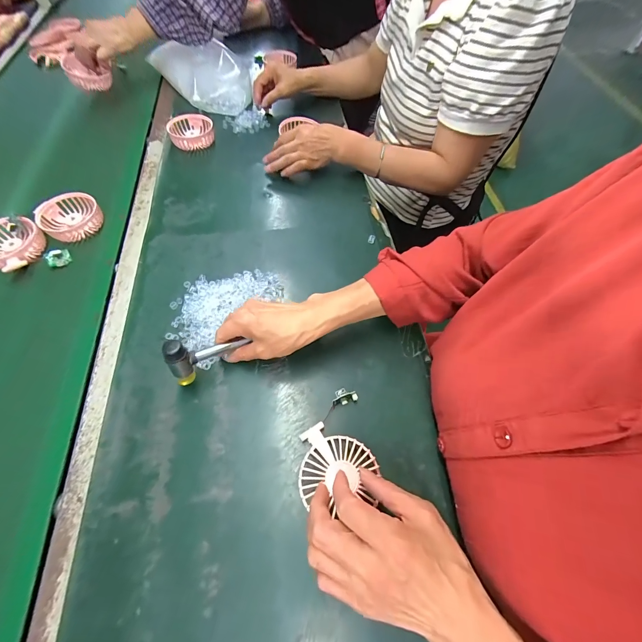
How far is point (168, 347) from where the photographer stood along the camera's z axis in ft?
1.03

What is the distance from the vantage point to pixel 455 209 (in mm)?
708

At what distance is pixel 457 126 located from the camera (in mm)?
484

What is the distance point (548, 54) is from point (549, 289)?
0.43 m

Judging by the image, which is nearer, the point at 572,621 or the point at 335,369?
the point at 572,621

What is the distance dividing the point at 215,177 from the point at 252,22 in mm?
663

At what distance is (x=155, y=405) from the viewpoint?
35.4 cm

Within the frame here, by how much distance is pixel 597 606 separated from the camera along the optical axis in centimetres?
16.9

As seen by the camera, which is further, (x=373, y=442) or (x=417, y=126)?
(x=417, y=126)

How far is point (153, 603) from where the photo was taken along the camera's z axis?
0.872 feet

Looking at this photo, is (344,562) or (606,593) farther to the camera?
(344,562)

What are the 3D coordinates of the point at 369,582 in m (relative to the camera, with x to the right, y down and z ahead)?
(0.034, 0.187, 0.211)

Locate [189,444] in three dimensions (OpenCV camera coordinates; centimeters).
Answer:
(-15.0, 14.1, 33.6)

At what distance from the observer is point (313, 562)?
231 mm

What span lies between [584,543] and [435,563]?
9.3 cm

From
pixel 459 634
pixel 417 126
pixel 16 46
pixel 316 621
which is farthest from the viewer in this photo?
pixel 16 46

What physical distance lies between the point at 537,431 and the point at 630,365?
0.07 m

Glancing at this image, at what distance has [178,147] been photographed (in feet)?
1.97

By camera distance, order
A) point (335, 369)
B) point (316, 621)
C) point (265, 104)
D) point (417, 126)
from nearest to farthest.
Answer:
point (316, 621) < point (335, 369) < point (417, 126) < point (265, 104)

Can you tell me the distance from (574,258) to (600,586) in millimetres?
210

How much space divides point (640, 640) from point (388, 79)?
803 millimetres

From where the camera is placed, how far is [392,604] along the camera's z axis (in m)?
0.21

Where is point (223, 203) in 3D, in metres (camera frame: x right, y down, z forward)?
(-0.175, -0.210, 0.526)
